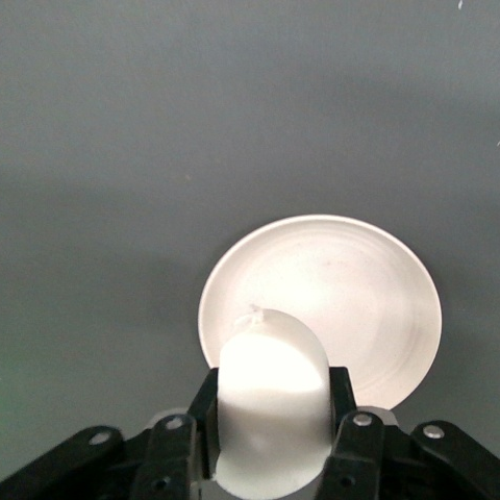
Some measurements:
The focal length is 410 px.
the plate at (338, 273) L-R distance from jaws: right: 4 cm
end effector to the plate at (338, 273) axial: 18 cm
